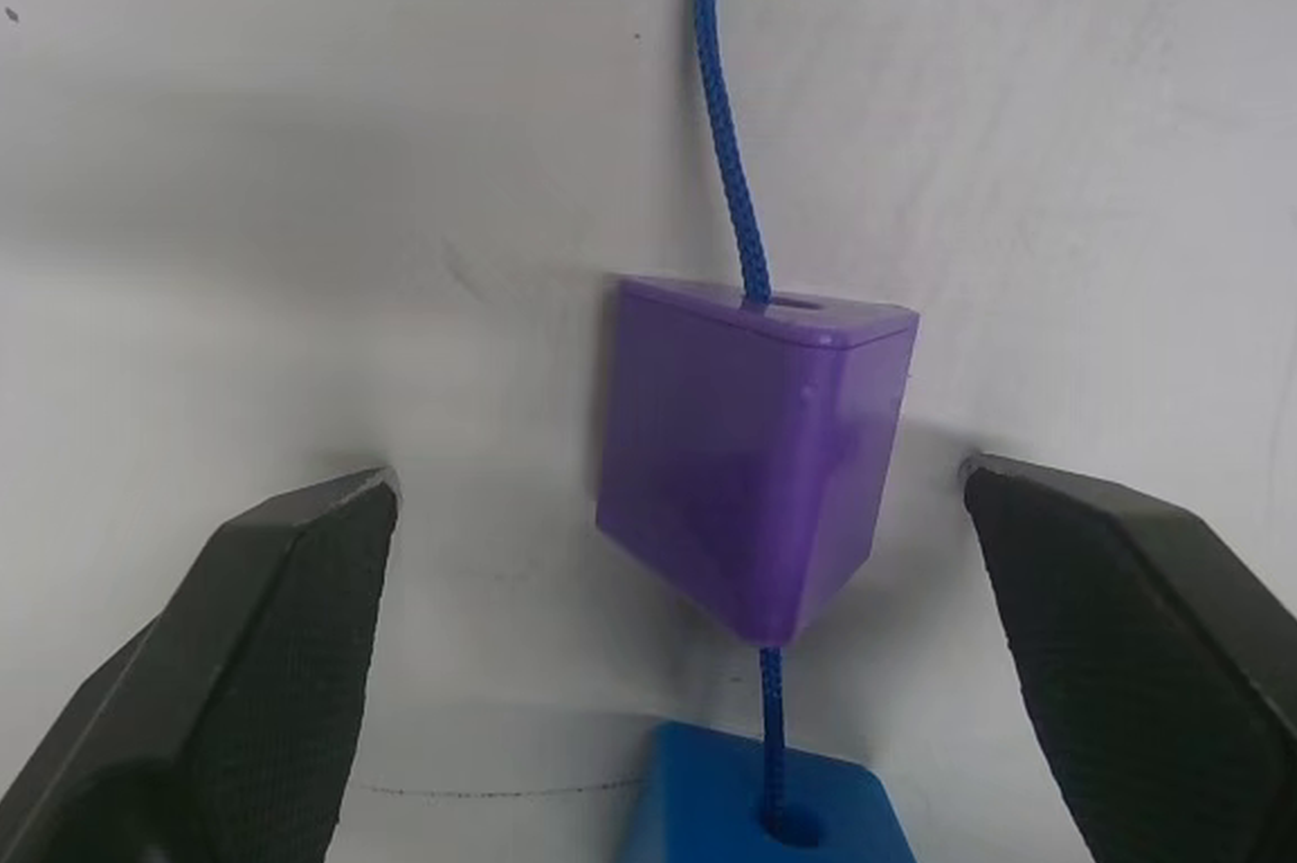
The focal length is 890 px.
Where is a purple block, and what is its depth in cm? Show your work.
Position in the image: (749, 412)
Endpoints: (730, 629), (768, 303)
Apparent size = √((768 - 730)² + (629 - 303)²) = 328 px
True size ≈ 3.0 cm
Distance = focal length · true size / apparent size = 890 · 3.0 / 328 = 8.1 cm
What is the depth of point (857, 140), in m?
0.094
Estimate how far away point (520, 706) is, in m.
0.112
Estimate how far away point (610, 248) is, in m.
0.097
